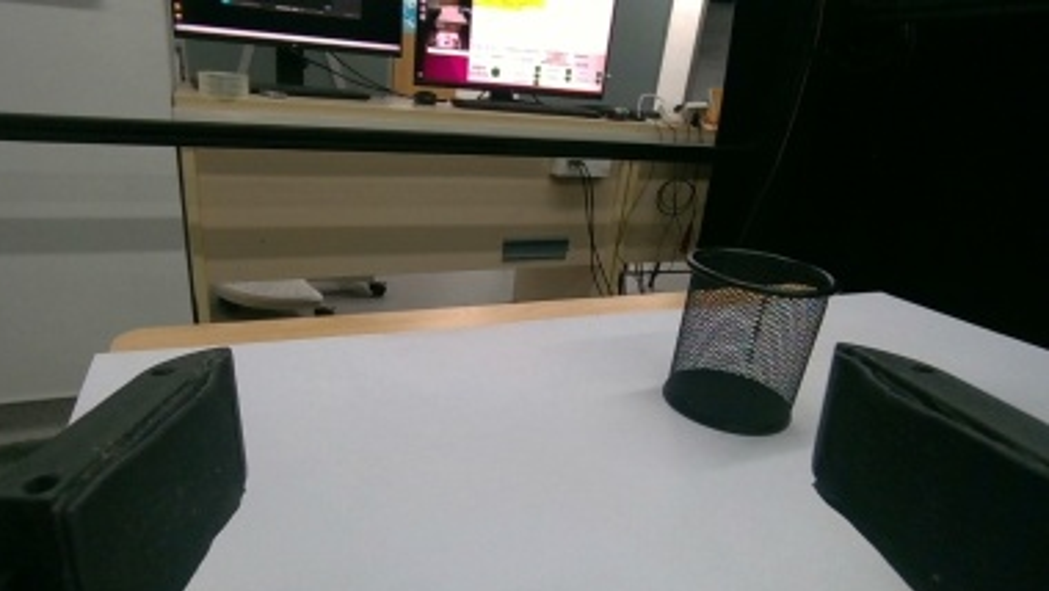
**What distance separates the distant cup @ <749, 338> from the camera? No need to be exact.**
Around 35cm.

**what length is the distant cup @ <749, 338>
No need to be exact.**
Around 13cm, longest side.

